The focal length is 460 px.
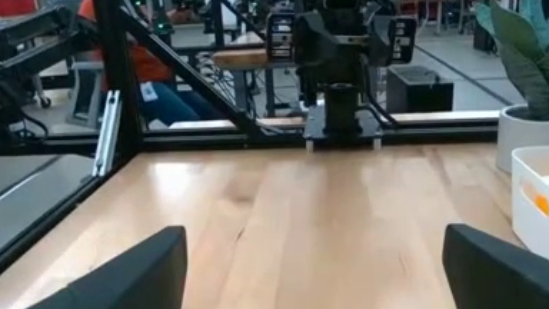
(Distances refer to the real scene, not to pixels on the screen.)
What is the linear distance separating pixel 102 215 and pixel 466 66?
3916 millimetres

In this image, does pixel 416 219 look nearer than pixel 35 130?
Yes

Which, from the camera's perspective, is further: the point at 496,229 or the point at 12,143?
the point at 12,143

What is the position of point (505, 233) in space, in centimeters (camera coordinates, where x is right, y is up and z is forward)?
(23.2, -8.0, 45.9)

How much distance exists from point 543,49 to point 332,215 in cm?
32.4

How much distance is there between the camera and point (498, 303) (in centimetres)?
8.4

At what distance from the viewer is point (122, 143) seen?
0.793 m

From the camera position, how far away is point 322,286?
1.300 feet

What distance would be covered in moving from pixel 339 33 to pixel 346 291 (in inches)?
12.86

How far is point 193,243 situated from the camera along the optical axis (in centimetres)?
47.9

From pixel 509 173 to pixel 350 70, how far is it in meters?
0.268

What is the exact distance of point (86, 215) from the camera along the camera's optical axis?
0.559 m

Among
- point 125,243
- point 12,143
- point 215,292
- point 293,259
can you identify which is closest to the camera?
point 215,292

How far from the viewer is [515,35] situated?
551mm

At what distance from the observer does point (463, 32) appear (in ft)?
14.811

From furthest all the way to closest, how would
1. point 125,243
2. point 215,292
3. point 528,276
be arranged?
point 125,243 > point 215,292 > point 528,276

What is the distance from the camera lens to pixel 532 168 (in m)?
0.461

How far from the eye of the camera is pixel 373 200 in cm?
54.5

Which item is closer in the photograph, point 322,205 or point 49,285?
point 49,285

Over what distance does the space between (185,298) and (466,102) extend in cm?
301.8

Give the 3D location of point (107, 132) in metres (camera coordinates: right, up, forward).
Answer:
(-0.269, 0.035, 0.755)

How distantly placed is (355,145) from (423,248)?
0.313 metres

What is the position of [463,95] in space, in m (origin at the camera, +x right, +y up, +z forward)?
(1.326, 0.413, 3.234)
